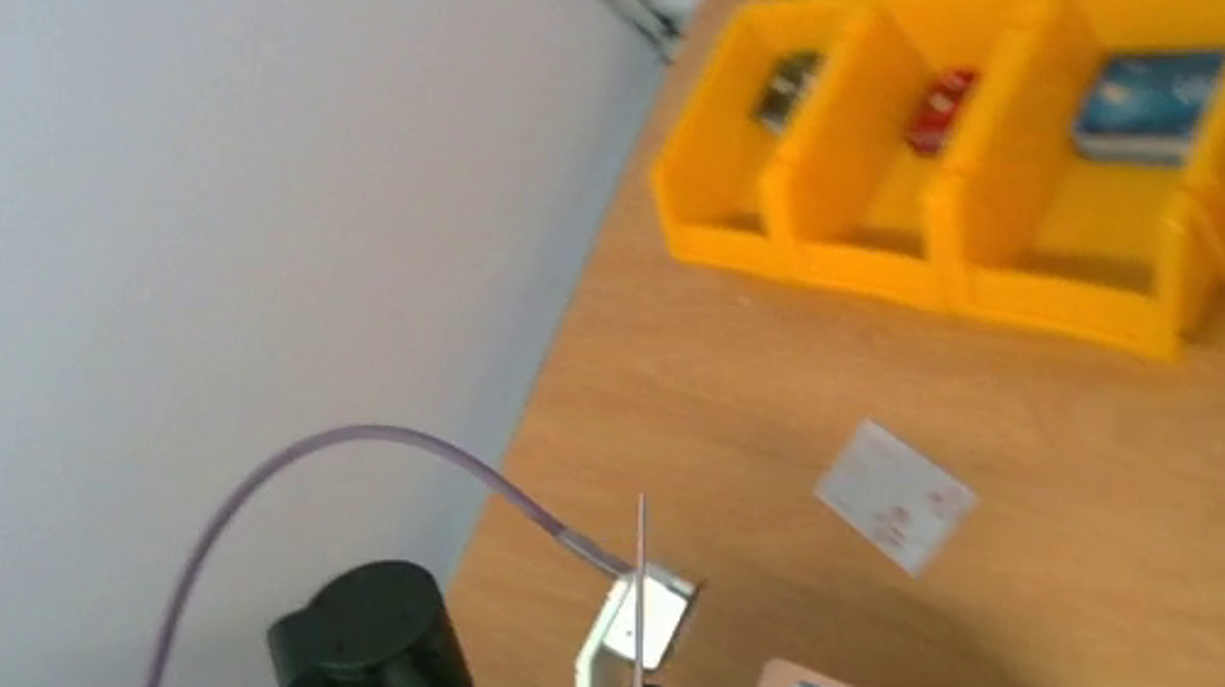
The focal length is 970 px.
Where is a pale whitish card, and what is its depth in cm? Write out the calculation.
Location: (881, 485)
Opposite edges: (864, 531), (923, 456)
Apparent span = sqrt((923 - 864)**2 + (531 - 456)**2) = 95 px
Real span ~ 5.2 cm
Depth = focal length * real span / apparent span = 970 * 5.2 / 95 = 53.1 cm
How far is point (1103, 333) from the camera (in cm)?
44.4
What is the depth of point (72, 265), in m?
0.638
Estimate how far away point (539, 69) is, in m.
0.854
